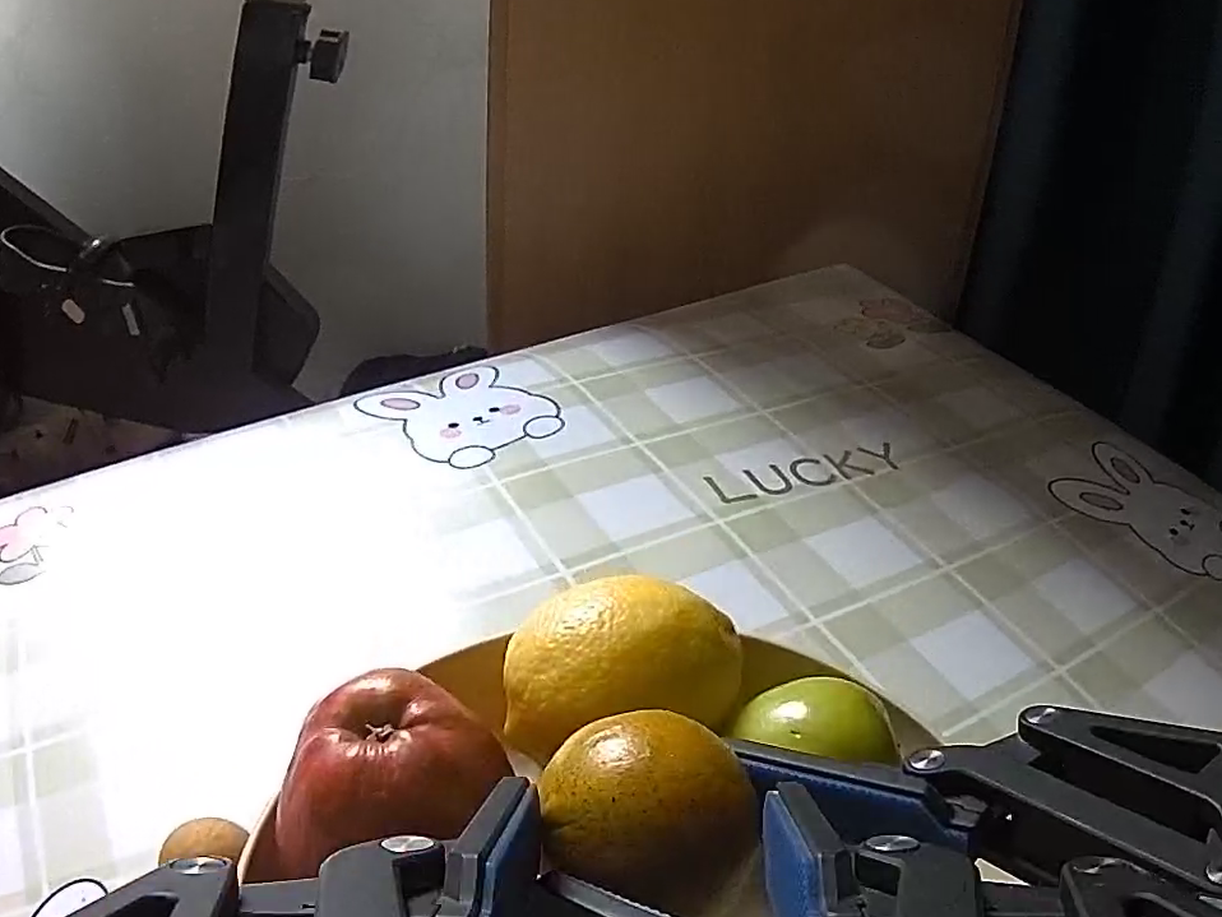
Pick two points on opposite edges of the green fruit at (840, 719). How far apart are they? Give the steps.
Physical size ~ 3.7 cm
Endpoints: (749, 700), (892, 730)
Size in the image = sqrt((892 - 749)**2 + (730 - 700)**2) = 146 px
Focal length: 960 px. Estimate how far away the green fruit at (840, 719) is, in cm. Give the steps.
Distance = focal length * physical size / size in the image = 960 * 3.7 / 146 = 24.3 cm
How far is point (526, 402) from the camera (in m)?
0.428
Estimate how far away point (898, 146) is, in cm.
53.6
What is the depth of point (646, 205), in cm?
55.8
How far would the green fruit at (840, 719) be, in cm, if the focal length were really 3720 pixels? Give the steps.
Distance = focal length * physical size / size in the image = 3720 * 3.7 / 146 = 94.3 cm
